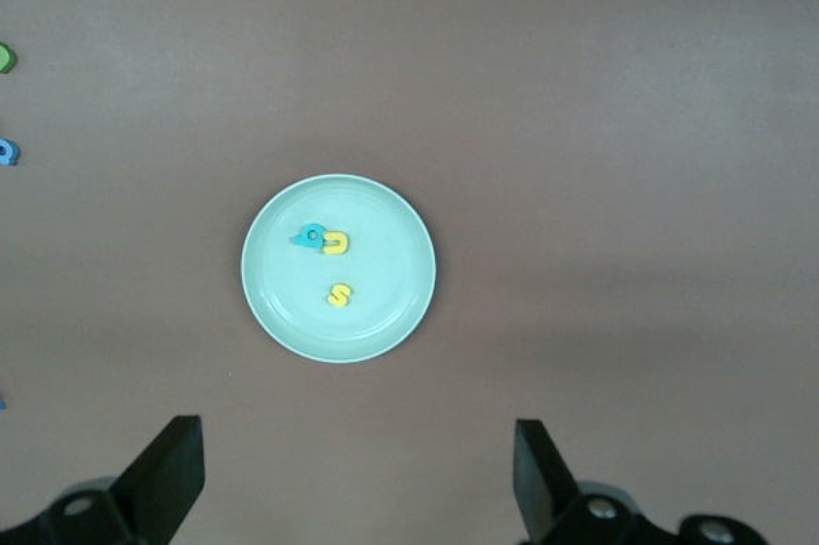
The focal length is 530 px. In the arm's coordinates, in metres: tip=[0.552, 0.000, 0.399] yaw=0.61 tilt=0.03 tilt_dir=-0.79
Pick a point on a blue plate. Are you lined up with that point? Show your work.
Blue plate: at (387, 262)
Spot straight below the gripper: (382, 239)
Error right in the image ≈ 0.004 m
Error up in the image ≈ -0.025 m
Image right, in the arm's axes = (cos(yaw), sin(yaw)) = (cos(0.61), sin(0.61)) = (0.820, 0.573)
Image up, in the arm's axes = (-sin(yaw), cos(yaw)) = (-0.573, 0.820)
Move = error right × image right + error up × image up = 0.004 × (0.820, 0.573) + (-0.025) × (-0.573, 0.820) = (0.018, -0.018) m
Goal = tip + move = (0.552, 0.000) + (0.018, -0.018) = (0.570, -0.018) m
Distance to move = √(0.018² + (-0.018)²) = 0.025 m
Lined up (within 0.02 m)? 0.025 ≥ 0.02, so no
